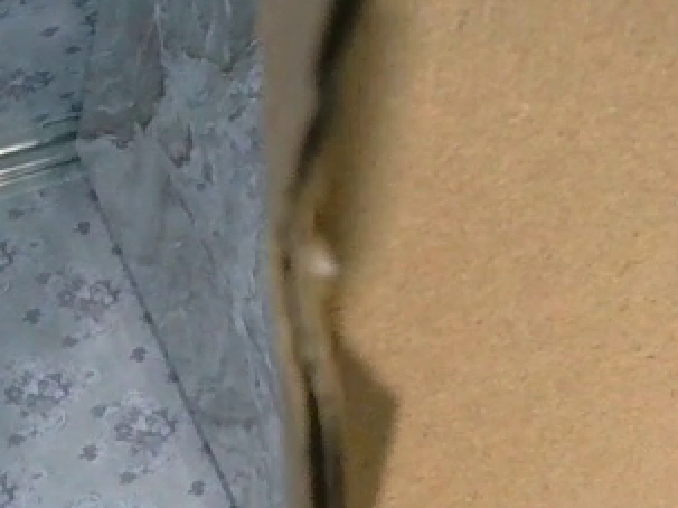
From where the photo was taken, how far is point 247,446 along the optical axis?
569 millimetres

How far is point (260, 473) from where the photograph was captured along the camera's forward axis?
55.9 centimetres

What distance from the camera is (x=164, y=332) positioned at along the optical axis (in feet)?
2.12

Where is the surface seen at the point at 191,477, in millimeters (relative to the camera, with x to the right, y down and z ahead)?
(-116, 175, 669)

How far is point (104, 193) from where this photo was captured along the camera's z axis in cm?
66.1

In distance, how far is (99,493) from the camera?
25.22 inches

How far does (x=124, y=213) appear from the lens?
0.63 m

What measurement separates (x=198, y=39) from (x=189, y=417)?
34.9 cm

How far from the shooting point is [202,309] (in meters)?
0.56

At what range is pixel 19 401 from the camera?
646 mm

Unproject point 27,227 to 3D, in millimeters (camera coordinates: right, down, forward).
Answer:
(-252, -21, 701)

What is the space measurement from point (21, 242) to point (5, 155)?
71 mm

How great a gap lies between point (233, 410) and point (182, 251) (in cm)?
10.9

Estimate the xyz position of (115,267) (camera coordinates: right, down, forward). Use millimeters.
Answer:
(-184, 12, 714)

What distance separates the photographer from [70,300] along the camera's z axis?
0.69m
